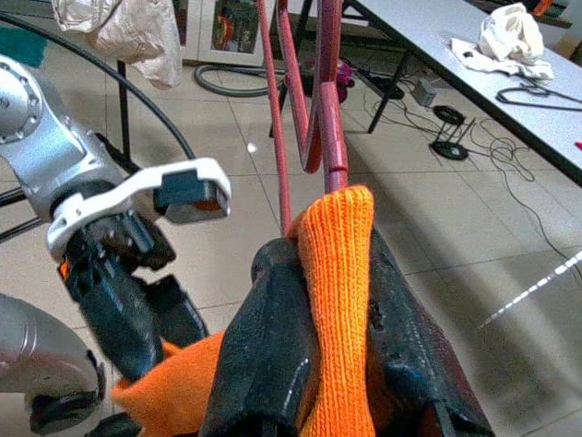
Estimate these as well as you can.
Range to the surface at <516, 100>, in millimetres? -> 796 mm from the camera.
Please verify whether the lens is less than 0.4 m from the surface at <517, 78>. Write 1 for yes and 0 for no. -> 0
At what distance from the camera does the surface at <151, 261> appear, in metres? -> 0.224 m from the camera.
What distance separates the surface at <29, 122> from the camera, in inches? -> Looks like 9.8 in.
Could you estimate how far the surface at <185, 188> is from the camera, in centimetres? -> It's roughly 21.7 cm from the lens.
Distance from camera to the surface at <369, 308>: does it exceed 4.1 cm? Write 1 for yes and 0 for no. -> 1
